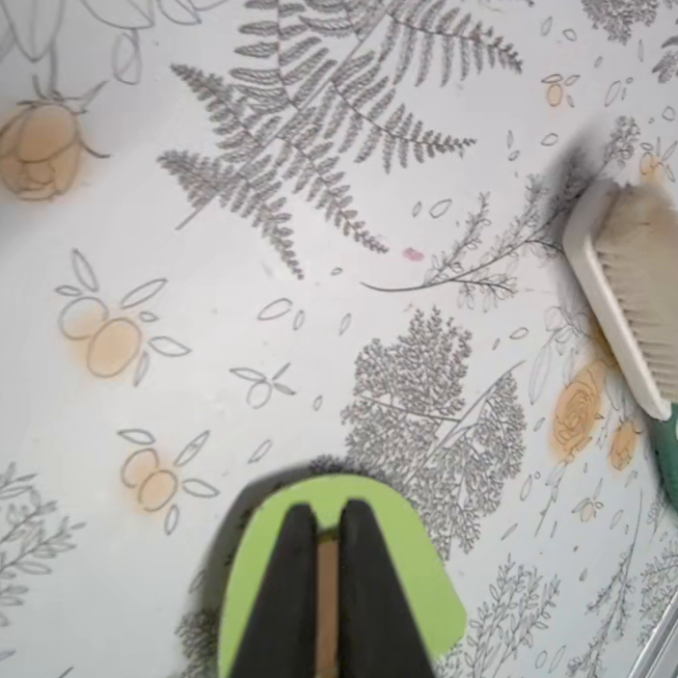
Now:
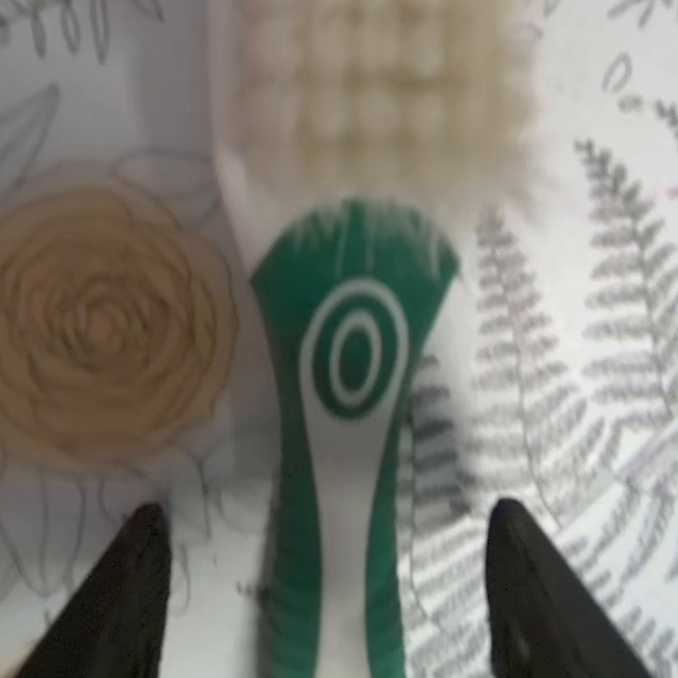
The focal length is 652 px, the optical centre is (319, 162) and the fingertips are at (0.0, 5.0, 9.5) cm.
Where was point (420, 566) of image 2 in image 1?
[284, 61]
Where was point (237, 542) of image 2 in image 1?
[172, 30]
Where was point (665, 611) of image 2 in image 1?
[417, 108]
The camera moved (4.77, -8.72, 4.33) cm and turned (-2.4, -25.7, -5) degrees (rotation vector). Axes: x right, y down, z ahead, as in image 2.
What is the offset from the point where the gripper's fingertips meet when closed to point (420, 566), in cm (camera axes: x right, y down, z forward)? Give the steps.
In image 1: (284, 61)
Lens distortion: small
With the camera's turn undone = (284, 61) rotated by (2.4, 25.7, 5) degrees = (603, 33)
Shift in y = 33 - 566 = -533 px
Pixels from centre = 33 - 162 = -129 px
Depth = (focal length * move down - pixels from centre * move ahead) / shift = (652 * (-8.72) - (-129) * 4.33) / (-533) = (-5685.44 - (-558.57)) / (-533) = -5126.87 / (-533) = 9.6 cm
Right of the camera ~ 1.5 cm
Down from the camera ~ 5.6 cm
Offset = (right, down, depth) - fingertips = (1.5, 5.6, 9.6) - (0.0, 5.0, 9.5) = (1.5, 0.6, 0.1) cm
Between the fingers? yes
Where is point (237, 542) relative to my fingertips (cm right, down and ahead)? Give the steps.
In image 1: (172, 30)
Lens distortion: small
With the camera's turn undone = (172, 30) rotated by (2.4, 25.7, 5) degrees = (483, 1)
Shift in y = 1 - 542 = -541 px
Pixels from centre = 1 - 162 = -161 px
Depth = (focal length * move down - pixels from centre * move ahead) / shift = (652 * (-8.72) - (-161) * 4.33) / (-541) = (-5685.44 - (-697.13)) / (-541) = -4988.31 / (-541) = 9.2 cm
Right of the camera ~ -1.2 cm
Down from the camera ~ 5.0 cm
Offset = (right, down, depth) - fingertips = (-1.2, 5.0, 9.2) - (0.0, 5.0, 9.5) = (-1.2, 0.0, -0.3) cm
Between the fingers? yes
